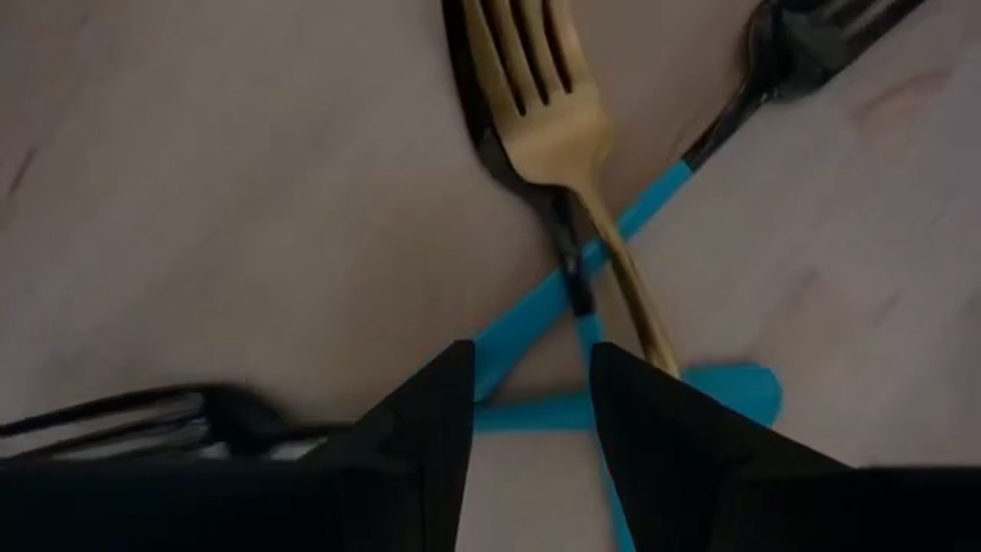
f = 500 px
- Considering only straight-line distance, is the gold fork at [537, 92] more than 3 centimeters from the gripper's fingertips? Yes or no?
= yes
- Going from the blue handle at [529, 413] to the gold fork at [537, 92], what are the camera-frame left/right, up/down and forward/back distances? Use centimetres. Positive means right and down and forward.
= 0.1, -7.1, -0.7
